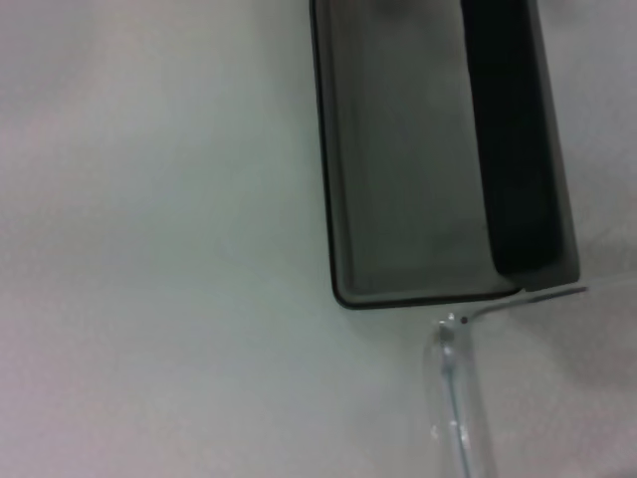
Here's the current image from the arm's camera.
Question: What is the true 3D distance from the surface at (179,311) to the surface at (293,37)? A rough figure will do. Answer in a sentence.
Answer: From the surface at (179,311) to the surface at (293,37) it is 5 inches.

Question: does the surface at (150,313) exceed 7 inches in distance from the camera
Answer: Yes

Question: distance the surface at (146,187) and the surface at (598,125)
A rough figure will do. Answer in a sentence.
Answer: distance from the surface at (146,187) to the surface at (598,125) is roughly 7 inches

Question: please estimate depth for the surface at (179,311)
A rough figure will do. Answer in a sentence.
Answer: Looking through the camera, the surface at (179,311) is about 9 inches away.

Question: I'd like the distance from the camera to the surface at (139,245). A rough figure will do. Answer in a sentence.
Answer: In camera coordinates, the surface at (139,245) has a depth of 9 inches.

